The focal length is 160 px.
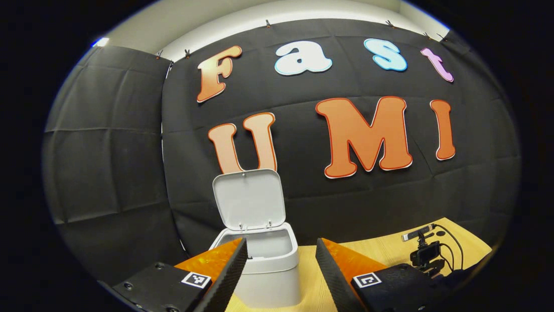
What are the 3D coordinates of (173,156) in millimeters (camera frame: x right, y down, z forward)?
(-569, -9, 757)

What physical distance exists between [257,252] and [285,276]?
234 mm

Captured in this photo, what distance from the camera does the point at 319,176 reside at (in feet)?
1.997

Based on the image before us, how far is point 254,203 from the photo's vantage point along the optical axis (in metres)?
0.490

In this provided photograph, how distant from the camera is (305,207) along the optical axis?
0.641 metres

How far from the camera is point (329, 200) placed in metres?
0.610

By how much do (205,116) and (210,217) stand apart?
0.608 meters

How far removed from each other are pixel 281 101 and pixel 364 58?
459 mm

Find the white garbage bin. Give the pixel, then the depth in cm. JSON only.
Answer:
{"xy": [270, 276], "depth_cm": 28.2}

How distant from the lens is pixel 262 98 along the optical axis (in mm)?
669

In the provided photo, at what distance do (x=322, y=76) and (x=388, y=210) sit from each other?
2.382ft

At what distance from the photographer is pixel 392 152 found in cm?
51.0

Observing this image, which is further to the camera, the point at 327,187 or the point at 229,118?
the point at 229,118

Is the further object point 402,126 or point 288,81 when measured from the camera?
point 288,81

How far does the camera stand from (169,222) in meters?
0.667

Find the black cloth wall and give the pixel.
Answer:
(110, 173)

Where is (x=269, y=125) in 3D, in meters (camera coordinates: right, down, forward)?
(-0.029, -0.140, 0.634)

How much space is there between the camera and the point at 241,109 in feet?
2.293
